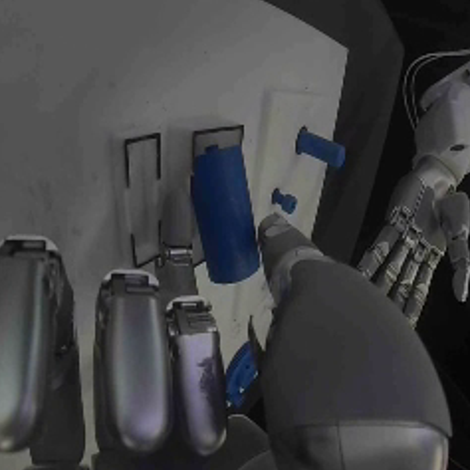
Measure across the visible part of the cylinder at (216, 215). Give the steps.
True size ~ 2.8 cm
Edge pixels: (197, 219), (250, 210)
Apparent size = sqrt((250 - 197)**2 + (219 - 210)**2) = 54 px
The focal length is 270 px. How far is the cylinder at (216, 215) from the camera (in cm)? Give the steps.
Depth = focal length * true size / apparent size = 270 * 2.8 / 54 = 14.0 cm
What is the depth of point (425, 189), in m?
0.293
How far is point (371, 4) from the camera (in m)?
0.267
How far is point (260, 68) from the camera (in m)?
0.165
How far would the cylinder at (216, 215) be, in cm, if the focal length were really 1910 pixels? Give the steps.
Depth = focal length * true size / apparent size = 1910 * 2.8 / 54 = 99.0 cm
